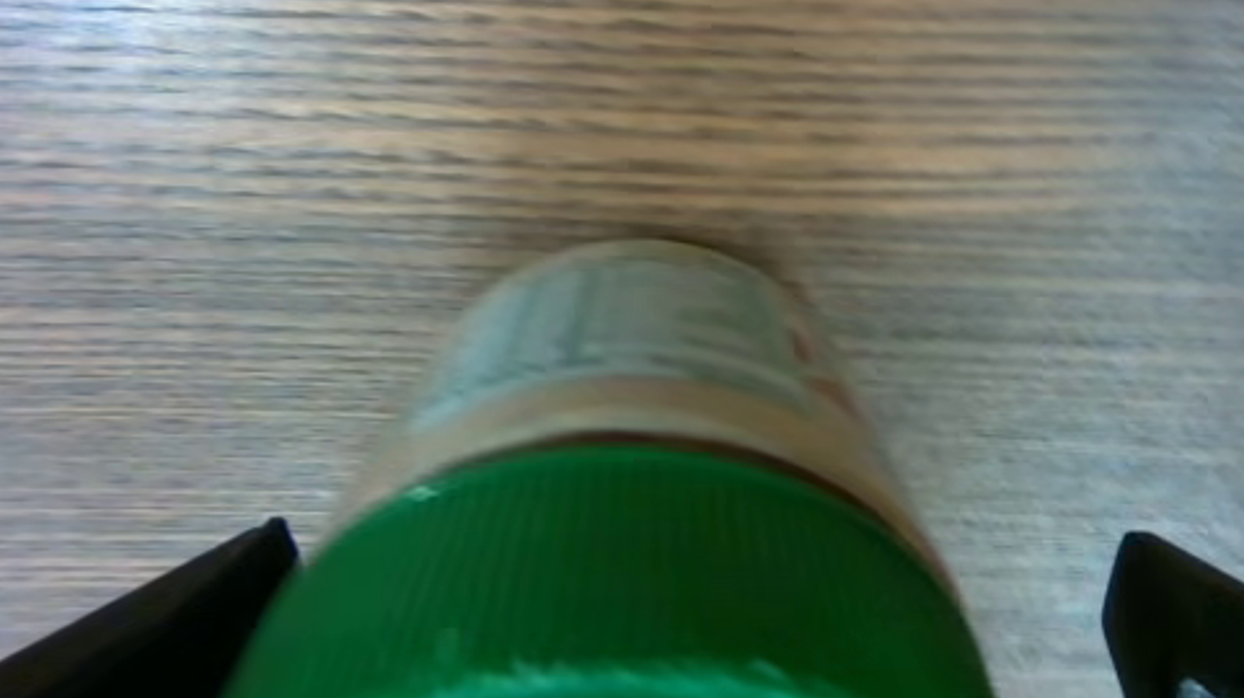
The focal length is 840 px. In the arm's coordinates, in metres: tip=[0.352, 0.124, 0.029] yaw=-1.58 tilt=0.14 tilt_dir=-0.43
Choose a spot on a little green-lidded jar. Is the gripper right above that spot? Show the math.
Little green-lidded jar: at (634, 383)
Where the gripper would land: (687, 409)
Offset right in the picture ≈ -0.007 m
Offset up in the picture ≈ 0.027 m
Picture right, in the arm's axes = (cos(yaw), sin(yaw)) = (cos(-1.58), sin(-1.58)) = (-0.009, -1.000)
Picture up, in the arm's axes = (-sin(yaw), cos(yaw)) = (1.000, -0.009)
Move = offset right · picture right + offset up · picture up = -0.007 · (-0.009, -1.000) + 0.027 · (1.000, -0.009) = (0.027, 0.007) m
New position = tip + move = (0.352, 0.124) + (0.027, 0.007) = (0.379, 0.131) m
Length of the move = √(0.027² + 0.007²) = 0.028 m
Lined up (within 0.02 m)? 0.028 ≥ 0.02, so no
